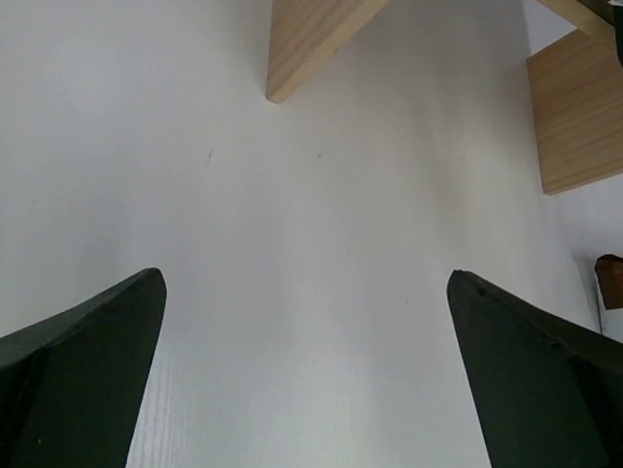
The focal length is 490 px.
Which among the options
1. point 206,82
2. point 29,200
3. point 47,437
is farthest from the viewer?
point 206,82

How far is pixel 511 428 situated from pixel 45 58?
36.1 centimetres

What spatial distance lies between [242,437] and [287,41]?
309 mm

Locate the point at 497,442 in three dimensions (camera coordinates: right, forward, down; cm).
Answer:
(4.4, 11.4, 4.9)

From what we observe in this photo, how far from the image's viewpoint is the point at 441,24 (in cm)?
57.9

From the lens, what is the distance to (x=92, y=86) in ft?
1.130

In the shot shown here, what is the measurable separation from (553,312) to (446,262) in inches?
6.82

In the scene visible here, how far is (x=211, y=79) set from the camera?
396 mm

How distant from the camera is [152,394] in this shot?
0.319 meters

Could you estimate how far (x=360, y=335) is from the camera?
0.414 metres

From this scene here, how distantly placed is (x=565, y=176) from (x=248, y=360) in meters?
0.451

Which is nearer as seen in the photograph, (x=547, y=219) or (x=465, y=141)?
(x=465, y=141)

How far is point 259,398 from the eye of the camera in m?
0.356

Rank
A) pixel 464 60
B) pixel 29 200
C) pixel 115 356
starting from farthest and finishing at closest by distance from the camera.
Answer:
pixel 464 60 → pixel 29 200 → pixel 115 356

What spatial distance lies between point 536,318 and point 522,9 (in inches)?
28.76

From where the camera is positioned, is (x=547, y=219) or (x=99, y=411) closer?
(x=99, y=411)

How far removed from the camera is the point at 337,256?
420 mm

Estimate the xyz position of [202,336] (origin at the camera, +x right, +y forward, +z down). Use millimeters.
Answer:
(-77, 345, 72)

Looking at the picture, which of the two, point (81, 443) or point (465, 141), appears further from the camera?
point (465, 141)

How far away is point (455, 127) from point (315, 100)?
7.32 inches

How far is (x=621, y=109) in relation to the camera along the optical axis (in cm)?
53.4

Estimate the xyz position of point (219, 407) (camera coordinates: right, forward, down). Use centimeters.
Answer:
(-6.3, 34.0, 12.0)

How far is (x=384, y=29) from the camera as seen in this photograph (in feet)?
1.712
